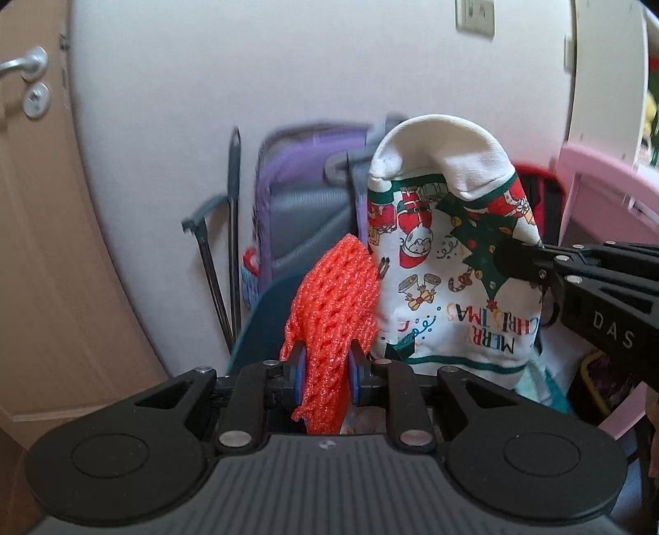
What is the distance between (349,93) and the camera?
1.466ft

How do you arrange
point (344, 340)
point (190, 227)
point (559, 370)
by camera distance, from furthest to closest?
point (559, 370), point (190, 227), point (344, 340)

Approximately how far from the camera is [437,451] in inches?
2.17

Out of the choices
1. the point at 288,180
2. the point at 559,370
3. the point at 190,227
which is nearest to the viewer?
the point at 288,180

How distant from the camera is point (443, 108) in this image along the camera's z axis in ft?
1.548

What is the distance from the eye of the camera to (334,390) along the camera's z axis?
129 millimetres

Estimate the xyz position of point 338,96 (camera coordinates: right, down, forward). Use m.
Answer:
(0.020, -0.293, 0.448)

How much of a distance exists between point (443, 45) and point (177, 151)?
19.78 inches

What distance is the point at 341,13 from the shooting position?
14.24 inches

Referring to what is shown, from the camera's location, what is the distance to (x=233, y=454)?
0.180 feet

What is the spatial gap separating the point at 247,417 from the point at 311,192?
0.932ft

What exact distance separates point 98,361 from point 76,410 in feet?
0.838

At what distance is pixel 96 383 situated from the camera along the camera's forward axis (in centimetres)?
57.0

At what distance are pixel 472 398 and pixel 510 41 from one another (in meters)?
0.663

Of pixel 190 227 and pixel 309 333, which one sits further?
pixel 190 227

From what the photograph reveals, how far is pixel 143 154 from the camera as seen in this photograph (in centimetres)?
44.6

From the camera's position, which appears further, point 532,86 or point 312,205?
point 532,86

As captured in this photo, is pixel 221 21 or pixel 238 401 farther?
pixel 221 21

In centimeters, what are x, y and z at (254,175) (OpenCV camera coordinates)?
(-12.1, -17.1, 50.0)

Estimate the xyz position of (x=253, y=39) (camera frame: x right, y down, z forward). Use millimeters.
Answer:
(-113, -371, 373)

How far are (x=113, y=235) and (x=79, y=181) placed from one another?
17.1 centimetres

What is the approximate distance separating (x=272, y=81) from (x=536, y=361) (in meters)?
0.738

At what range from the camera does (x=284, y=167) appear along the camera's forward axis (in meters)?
0.308
